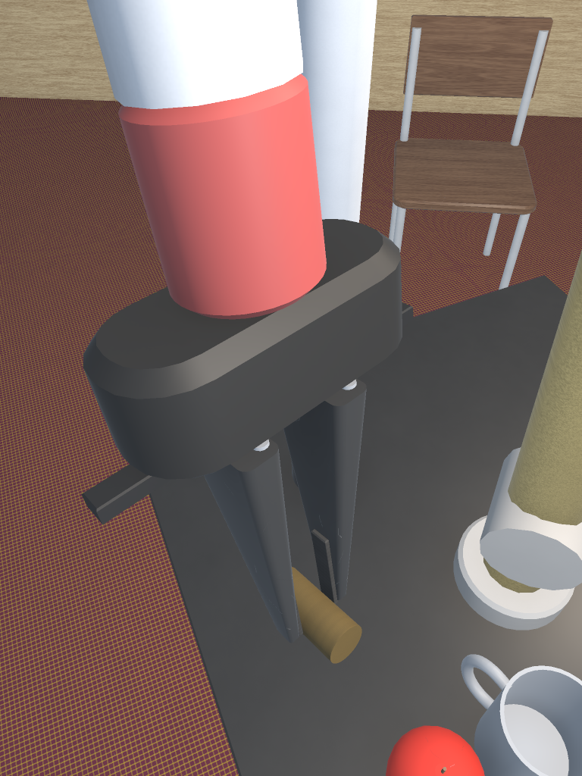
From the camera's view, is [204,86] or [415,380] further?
[415,380]

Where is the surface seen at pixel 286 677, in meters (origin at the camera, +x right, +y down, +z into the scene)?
(-0.005, 0.266, 0.570)

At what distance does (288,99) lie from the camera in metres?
0.125

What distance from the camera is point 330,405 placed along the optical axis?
18.7 cm

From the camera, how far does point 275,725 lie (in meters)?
0.544

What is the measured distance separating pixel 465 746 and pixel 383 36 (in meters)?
3.327

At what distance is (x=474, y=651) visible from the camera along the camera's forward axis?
0.582 metres

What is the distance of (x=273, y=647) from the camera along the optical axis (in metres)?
0.588

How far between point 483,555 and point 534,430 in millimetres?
145

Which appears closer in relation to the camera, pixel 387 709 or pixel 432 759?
pixel 432 759

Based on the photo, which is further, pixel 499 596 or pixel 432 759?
pixel 499 596

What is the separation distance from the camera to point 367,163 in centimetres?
299.3

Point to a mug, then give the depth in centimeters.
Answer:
(529, 721), 53.8 centimeters

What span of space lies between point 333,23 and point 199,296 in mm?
213

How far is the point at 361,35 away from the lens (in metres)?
0.302

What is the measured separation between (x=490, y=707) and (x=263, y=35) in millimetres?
531

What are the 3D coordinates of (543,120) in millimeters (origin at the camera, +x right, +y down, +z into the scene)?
(1323, -1402, 3249)

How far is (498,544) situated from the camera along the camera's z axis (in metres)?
0.517
